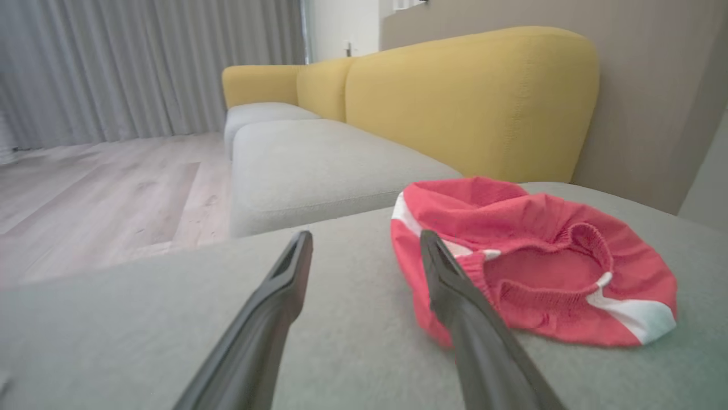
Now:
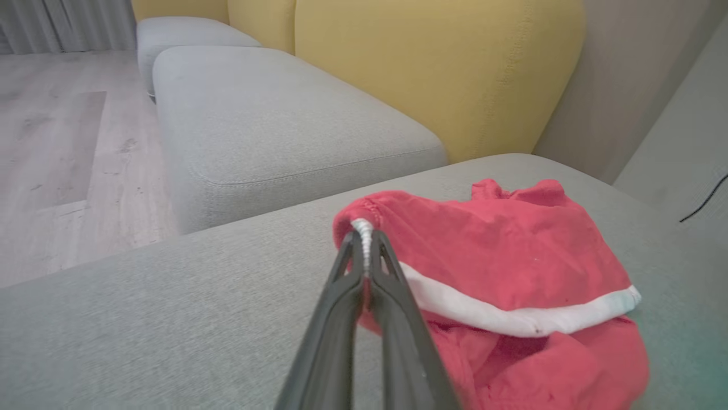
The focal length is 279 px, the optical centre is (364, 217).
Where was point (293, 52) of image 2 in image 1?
[344, 120]
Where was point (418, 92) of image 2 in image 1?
[442, 137]
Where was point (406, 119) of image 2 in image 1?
[431, 161]
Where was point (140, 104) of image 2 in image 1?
[224, 170]
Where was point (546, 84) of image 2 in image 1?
[565, 116]
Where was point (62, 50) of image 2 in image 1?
[173, 134]
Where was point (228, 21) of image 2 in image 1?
[297, 103]
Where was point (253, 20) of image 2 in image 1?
[314, 99]
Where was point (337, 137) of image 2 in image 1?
[361, 175]
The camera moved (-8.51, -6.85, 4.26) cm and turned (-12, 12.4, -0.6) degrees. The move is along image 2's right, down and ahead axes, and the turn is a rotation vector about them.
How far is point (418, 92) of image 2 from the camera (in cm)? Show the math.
Match in image 1: (442, 137)
Lens distortion: small
With the camera's turn undone = (442, 137) rotated by (12, -12.4, 0.6) degrees = (385, 74)
Shift in x = 385 - 418 = -33 px
Pixels from centre = 385 - 364 = 21 px
Depth = (focal length * move right - pixels from centre * move ahead) / shift = (279 * (-8.51) - 21 * 4.26) / (-33) = (-2374.29 - 89.46) / (-33) = -2463.75 / (-33) = 74.7 cm
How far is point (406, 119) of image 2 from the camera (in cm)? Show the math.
Match in image 1: (431, 161)
Lens distortion: small
With the camera's turn undone = (431, 161) rotated by (12, -12.4, 0.6) degrees = (372, 99)
Shift in x = 372 - 406 = -34 px
Pixels from centre = 372 - 364 = 8 px
Depth = (focal length * move right - pixels from centre * move ahead) / shift = (279 * (-8.51) - 8 * 4.26) / (-34) = (-2374.29 - 34.08) / (-34) = -2408.37 / (-34) = 70.8 cm
